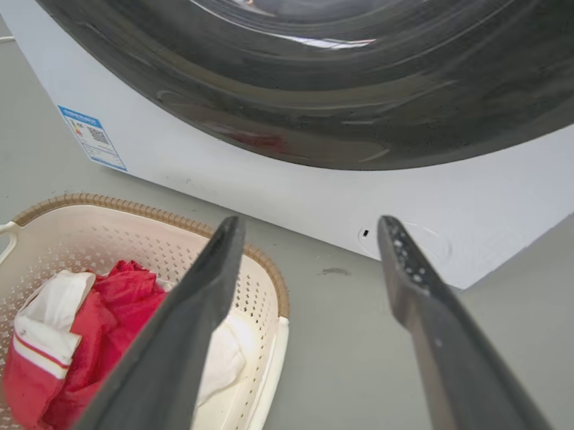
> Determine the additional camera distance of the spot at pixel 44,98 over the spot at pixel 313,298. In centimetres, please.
21.5
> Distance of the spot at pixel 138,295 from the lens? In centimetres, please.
40.3
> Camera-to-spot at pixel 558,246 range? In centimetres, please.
52.7
